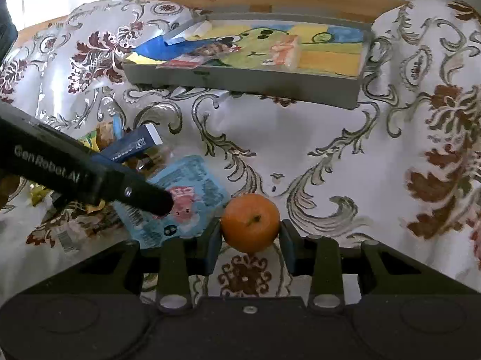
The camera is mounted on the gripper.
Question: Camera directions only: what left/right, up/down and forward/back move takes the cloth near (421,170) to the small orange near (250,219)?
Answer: Left by 13.8 cm / down by 2.2 cm / back by 4.9 cm

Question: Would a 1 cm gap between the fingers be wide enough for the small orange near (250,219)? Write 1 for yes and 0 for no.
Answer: 0

